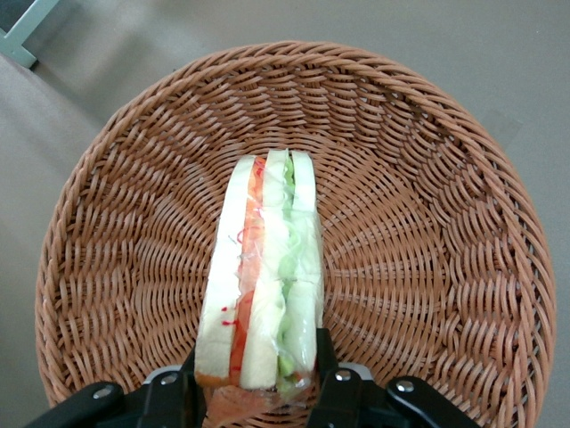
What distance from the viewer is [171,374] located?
0.11 meters

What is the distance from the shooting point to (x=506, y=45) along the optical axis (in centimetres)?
25.0

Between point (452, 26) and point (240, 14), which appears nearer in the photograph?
point (452, 26)

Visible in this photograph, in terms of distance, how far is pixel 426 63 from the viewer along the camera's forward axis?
0.26 metres

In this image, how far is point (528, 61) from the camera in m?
0.25

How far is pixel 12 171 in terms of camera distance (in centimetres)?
29.7

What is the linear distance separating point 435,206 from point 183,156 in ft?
0.59

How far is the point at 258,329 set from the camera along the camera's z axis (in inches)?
5.53

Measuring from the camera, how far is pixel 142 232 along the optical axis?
0.26 m

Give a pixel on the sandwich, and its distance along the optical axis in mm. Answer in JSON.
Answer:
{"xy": [264, 267], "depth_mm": 156}

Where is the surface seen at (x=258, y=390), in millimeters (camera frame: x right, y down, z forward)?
(-12, 71, 142)

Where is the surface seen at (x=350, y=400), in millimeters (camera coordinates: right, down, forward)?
(17, 49, 93)

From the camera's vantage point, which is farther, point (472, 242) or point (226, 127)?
point (226, 127)

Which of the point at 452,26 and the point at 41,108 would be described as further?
the point at 41,108

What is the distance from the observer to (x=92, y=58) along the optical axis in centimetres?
30.2

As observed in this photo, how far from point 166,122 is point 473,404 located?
0.25m

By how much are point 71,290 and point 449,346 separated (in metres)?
0.24

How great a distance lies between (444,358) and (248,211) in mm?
148
